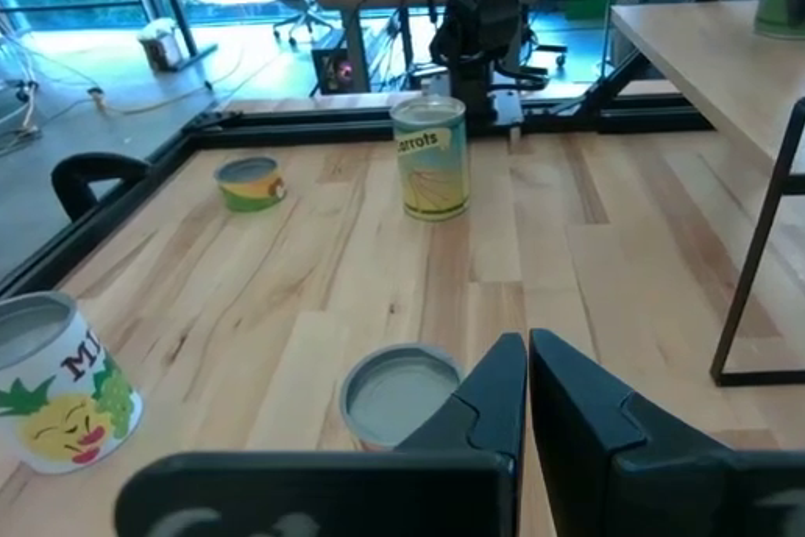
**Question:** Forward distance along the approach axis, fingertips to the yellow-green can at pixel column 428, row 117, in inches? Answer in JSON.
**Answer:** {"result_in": 14.3}

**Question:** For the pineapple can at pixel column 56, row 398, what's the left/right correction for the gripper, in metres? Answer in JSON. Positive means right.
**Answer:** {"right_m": -0.232}

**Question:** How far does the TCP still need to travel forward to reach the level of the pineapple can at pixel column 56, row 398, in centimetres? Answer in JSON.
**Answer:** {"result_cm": 12.7}

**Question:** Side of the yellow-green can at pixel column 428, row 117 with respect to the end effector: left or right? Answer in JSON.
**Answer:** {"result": "left"}

